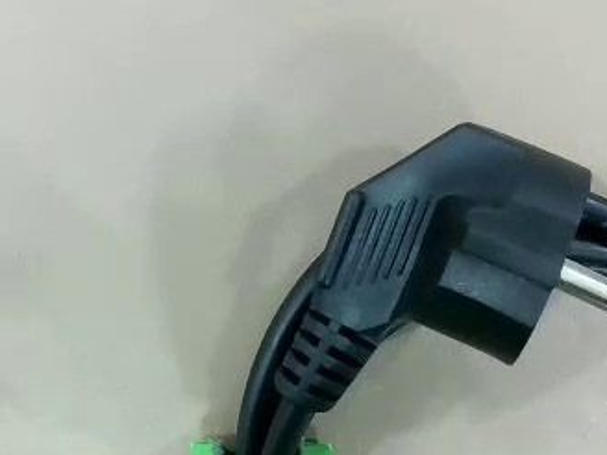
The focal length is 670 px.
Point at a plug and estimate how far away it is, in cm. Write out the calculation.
Pixel: (450, 245)
Opposite edges: (416, 151), (466, 343)
Span in the image = √((466 − 416)² + (343 − 151)²) = 198 px
Real span ≈ 3.6 cm
Depth = focal length × real span ÷ span in the image = 670 × 3.6 ÷ 198 = 12.2 cm
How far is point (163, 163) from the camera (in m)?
0.132
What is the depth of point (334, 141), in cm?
12.8
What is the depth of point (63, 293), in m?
0.144
